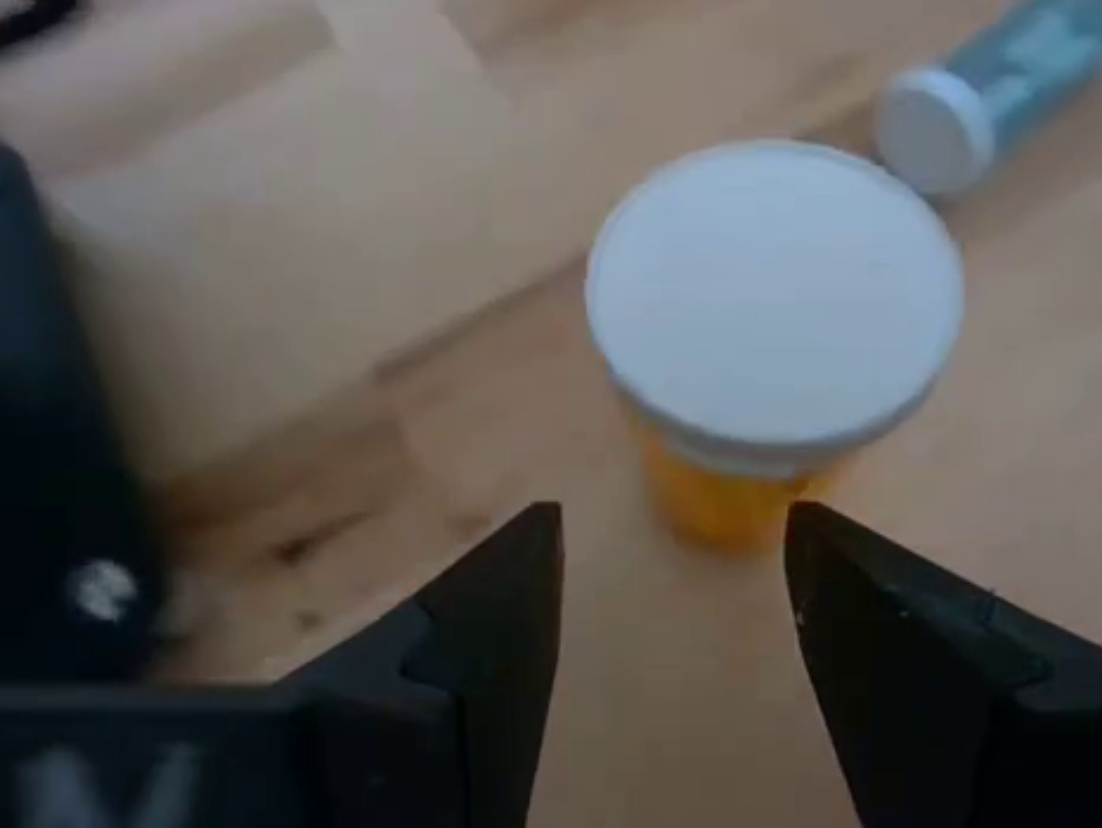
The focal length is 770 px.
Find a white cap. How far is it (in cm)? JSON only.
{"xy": [779, 332], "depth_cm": 9.5}
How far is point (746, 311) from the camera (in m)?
0.096
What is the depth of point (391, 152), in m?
0.196
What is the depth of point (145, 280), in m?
0.188
